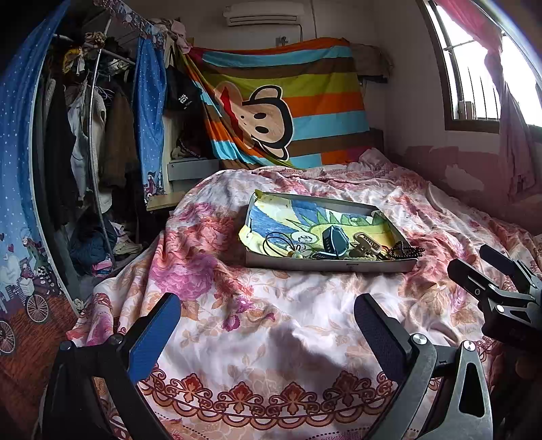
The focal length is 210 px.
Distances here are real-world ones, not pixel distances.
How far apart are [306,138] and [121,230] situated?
5.119 feet

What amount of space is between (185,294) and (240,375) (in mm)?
147

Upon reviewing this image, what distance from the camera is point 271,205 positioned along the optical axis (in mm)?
533

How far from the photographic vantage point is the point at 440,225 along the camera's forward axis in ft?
1.864

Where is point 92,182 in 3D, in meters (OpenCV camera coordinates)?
(-0.779, -0.240, 0.661)

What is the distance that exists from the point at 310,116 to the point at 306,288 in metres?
1.695

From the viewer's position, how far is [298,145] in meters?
1.639

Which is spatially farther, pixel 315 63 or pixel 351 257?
pixel 315 63

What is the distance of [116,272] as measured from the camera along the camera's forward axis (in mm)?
822

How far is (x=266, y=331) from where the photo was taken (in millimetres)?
212

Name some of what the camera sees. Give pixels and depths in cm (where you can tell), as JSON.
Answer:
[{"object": "shallow grey tray", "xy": [330, 264], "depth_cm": 33.8}, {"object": "flowered bedspread", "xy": [278, 318], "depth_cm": 22.7}, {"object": "striped monkey blanket", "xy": [288, 112], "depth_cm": 152.3}, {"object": "dark bead bracelet", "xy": [408, 251]}, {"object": "blue-faced watch", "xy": [334, 238], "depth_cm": 37.5}]

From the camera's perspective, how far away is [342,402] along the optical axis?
130mm

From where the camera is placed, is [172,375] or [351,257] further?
[351,257]

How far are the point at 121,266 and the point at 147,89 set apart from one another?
0.985m

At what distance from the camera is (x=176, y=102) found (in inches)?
42.55

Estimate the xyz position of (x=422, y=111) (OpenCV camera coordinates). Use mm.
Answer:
(1242, -995, 1093)

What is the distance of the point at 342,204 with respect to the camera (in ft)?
1.788

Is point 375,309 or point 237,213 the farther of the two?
point 237,213
